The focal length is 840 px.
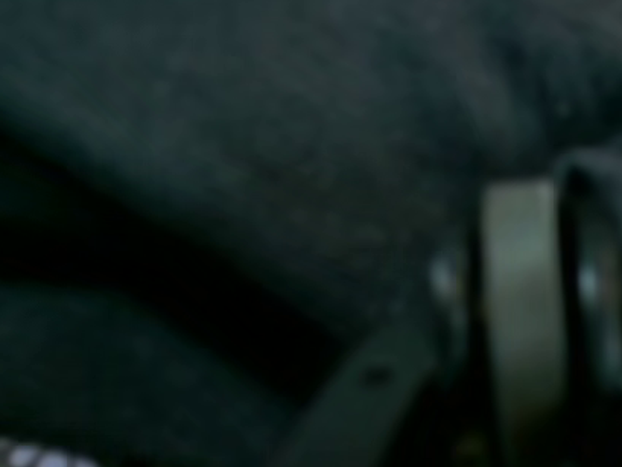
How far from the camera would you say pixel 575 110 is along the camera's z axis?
0.135 meters

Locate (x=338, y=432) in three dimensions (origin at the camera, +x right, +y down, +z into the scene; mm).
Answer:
(3, 19, 79)

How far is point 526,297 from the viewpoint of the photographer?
0.312ft

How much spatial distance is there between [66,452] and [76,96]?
72 mm

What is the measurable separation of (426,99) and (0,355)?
9.4 cm

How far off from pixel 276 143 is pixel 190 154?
0.013 metres

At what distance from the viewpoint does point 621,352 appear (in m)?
0.087

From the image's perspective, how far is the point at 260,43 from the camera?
150 millimetres

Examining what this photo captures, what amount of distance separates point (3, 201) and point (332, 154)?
0.062 m

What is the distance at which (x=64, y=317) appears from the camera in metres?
0.174

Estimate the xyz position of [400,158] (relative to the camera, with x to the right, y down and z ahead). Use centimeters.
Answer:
(1.5, -1.2, 13.8)

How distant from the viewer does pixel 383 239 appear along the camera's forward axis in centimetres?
13.6

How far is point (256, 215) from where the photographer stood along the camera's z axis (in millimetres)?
139

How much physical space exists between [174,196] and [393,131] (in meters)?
0.035

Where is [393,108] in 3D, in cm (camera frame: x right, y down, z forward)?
(1.4, -2.0, 14.1)

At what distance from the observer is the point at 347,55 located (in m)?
0.147

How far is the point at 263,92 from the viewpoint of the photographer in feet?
0.476

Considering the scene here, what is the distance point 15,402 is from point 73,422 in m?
0.011
